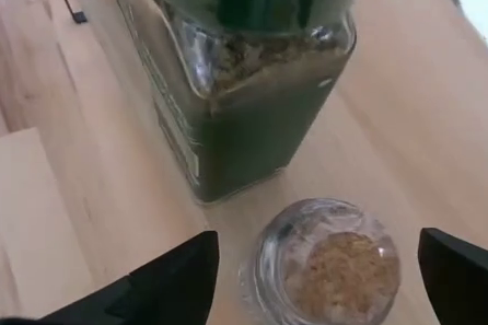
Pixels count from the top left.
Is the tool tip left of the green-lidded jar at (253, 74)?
no
